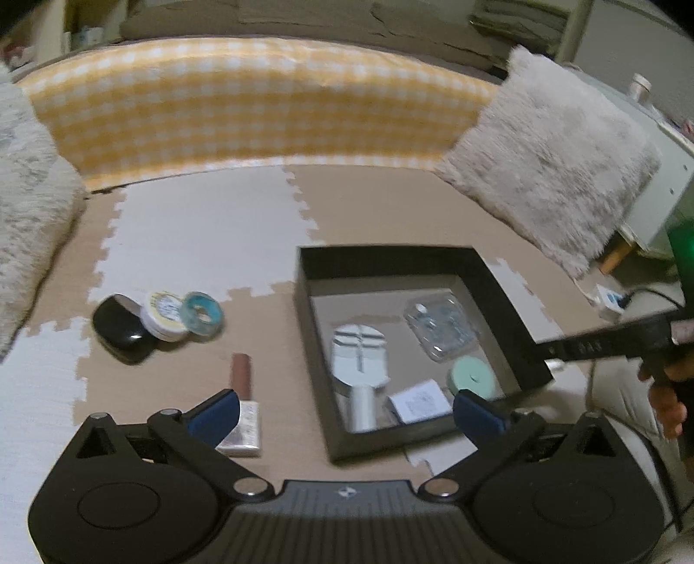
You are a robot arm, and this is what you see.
### Depth to the point at (x=271, y=390), please. (in centimeters) Write numbers in words.
twenty-seven centimetres

### how much behind the point at (x=257, y=418) is the point at (x=567, y=129)
(in centimeters) Write numbers in words.
fourteen centimetres

### Estimate the camera's range to the point at (x=402, y=45). (in centimeters) Write numbers in words.
one hundred twenty-one centimetres

### How far away from the viewer does the point at (x=290, y=410) sit? (in centimeters) Write numbers in words.
twenty-six centimetres

### From where the camera is, is the point at (x=173, y=287) the more distant one compared to the point at (x=159, y=384)? Answer yes or no.
yes

### what is distance between the point at (x=257, y=418) and the point at (x=290, y=410)
(in centimeters) Write numbers in words.
three centimetres

### Estimate, in the real 3D scene, the distance from the point at (x=271, y=390) to the point at (x=159, y=384). (in centimeters) Write numbers in words.
ten centimetres

